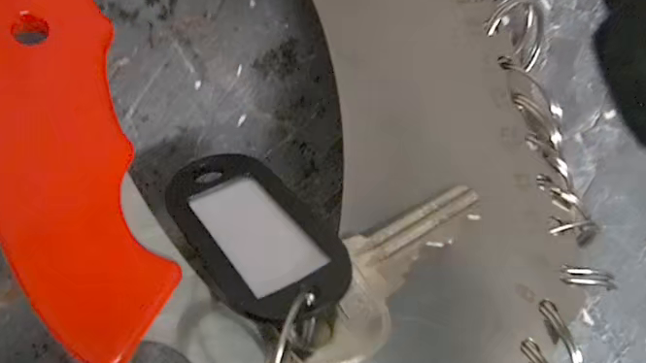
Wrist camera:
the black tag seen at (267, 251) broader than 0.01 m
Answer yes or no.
Yes.

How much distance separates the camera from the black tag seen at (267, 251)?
0.140 m.

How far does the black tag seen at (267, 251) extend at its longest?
0.042 m.

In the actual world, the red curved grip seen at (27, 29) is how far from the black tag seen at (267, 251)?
0.072 m.

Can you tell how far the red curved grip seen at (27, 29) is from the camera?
0.150 m.

